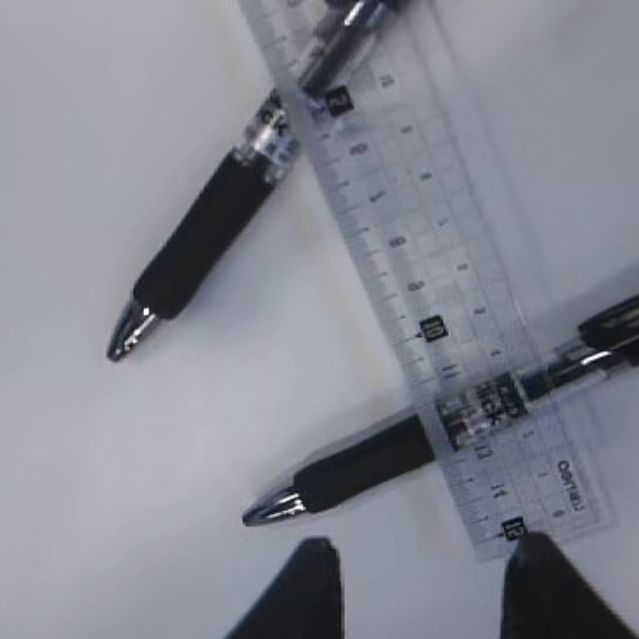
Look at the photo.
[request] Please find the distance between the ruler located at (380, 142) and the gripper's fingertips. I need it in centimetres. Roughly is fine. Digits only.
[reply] 10
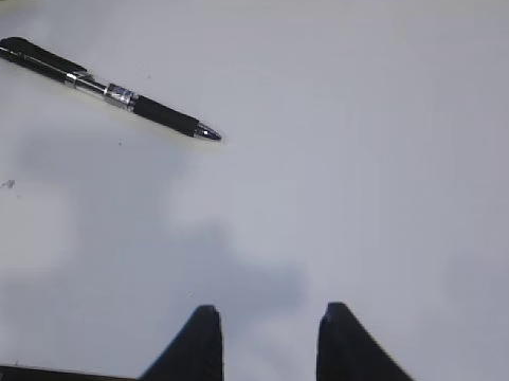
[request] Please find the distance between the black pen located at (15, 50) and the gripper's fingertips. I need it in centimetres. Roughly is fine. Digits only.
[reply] 26
